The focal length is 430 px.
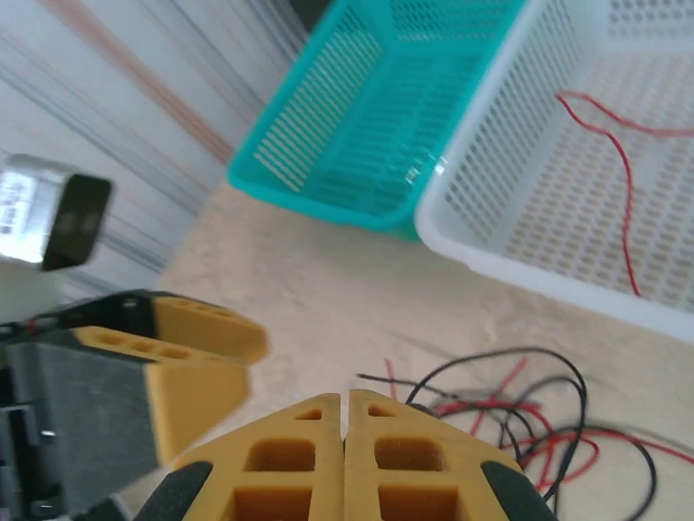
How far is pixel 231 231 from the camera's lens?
62.4 centimetres

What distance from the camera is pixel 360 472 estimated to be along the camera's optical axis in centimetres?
6.2

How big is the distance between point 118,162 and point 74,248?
20.42 inches

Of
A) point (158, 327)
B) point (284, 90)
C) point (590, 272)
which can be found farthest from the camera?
point (284, 90)

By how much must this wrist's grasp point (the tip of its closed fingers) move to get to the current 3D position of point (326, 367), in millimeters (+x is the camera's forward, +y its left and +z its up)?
(357, 19, -82)

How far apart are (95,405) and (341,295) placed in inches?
13.85

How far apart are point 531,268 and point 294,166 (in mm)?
358

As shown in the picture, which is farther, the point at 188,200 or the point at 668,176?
the point at 188,200

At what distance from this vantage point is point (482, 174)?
384mm

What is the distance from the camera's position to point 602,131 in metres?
0.411

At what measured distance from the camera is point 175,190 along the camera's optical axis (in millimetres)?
711

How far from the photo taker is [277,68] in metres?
0.788

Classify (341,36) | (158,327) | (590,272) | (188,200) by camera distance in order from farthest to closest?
(188,200) > (341,36) > (590,272) > (158,327)

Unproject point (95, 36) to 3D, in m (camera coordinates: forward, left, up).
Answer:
(0.566, 0.332, 0.296)

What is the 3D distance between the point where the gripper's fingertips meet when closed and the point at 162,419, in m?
0.079

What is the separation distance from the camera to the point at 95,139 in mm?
601

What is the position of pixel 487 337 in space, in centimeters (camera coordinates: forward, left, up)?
(38.7, -13.0, -7.2)

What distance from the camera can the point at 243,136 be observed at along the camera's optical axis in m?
0.780

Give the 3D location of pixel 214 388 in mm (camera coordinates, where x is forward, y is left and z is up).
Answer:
(154, 47, -47)

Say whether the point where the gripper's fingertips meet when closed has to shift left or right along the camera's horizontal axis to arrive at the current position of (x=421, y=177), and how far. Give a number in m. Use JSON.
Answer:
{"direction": "right", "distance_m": 0.065}

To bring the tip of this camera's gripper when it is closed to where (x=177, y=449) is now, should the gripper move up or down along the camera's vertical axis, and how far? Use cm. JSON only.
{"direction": "down", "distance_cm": 3.1}

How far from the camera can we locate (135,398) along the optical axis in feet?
0.458

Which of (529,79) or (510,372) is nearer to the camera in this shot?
(510,372)

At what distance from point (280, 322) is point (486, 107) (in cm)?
31.8

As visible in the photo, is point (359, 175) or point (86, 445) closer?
point (86, 445)

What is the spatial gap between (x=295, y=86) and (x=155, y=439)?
485mm

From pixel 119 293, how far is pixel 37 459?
94 millimetres
